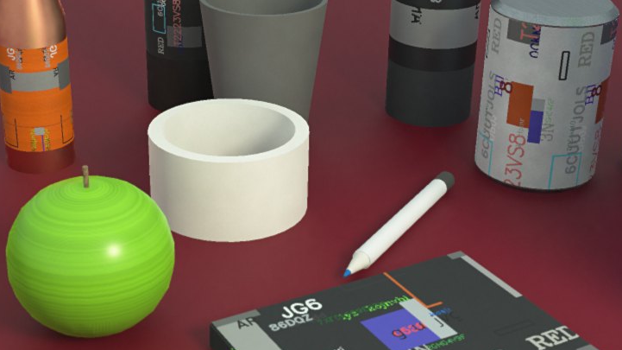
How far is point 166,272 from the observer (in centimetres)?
50.8

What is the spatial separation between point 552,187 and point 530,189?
0.042ft

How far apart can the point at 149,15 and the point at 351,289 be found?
0.965ft

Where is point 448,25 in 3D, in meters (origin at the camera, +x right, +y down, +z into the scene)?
(0.090, -0.098, 0.728)

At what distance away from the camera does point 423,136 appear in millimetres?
743

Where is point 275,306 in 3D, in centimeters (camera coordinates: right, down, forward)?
(-1.7, 6.2, 52.5)

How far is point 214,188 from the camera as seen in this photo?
59.3 cm

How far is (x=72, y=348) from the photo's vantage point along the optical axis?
0.511 meters

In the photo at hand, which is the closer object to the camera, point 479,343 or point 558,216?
point 479,343

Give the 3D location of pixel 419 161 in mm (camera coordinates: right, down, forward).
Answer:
(69, -9, 708)

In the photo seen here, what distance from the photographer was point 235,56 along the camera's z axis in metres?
0.676

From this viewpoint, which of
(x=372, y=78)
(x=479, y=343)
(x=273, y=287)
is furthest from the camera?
(x=372, y=78)

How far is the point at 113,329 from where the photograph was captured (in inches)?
19.71

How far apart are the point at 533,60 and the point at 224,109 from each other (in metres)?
0.183

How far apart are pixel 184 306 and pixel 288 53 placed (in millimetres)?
196

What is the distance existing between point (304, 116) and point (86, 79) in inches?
7.86

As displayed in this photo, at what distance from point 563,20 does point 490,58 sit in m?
0.053

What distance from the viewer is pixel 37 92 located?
654mm

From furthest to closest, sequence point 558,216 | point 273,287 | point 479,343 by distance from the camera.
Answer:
point 558,216, point 273,287, point 479,343

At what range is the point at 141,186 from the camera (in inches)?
26.20

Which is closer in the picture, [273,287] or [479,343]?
[479,343]

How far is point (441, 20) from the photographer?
726mm
